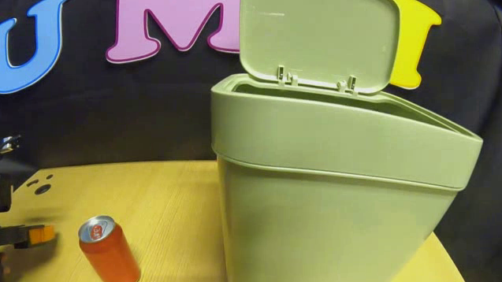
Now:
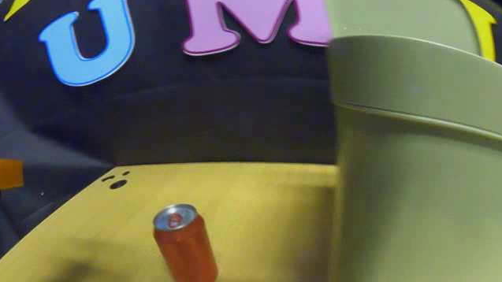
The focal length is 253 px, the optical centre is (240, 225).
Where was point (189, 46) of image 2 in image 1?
[111, 53]
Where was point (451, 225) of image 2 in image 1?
[314, 240]
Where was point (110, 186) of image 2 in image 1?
[35, 191]
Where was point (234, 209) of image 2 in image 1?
[152, 210]
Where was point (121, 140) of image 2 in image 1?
[45, 144]
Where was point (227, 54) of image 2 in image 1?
[146, 62]
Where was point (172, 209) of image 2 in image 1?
[93, 221]
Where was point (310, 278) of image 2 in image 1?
[223, 275]
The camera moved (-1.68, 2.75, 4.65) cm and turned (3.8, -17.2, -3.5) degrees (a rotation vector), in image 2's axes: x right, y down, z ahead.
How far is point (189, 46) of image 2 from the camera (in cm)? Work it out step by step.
Same point in image 1: (111, 53)
Lens distortion: too large to triangulate
Estimated depth: about 36.2 cm
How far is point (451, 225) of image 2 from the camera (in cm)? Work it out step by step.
Same point in image 1: (314, 240)
Lens distortion: too large to triangulate
Estimated depth: about 10.4 cm
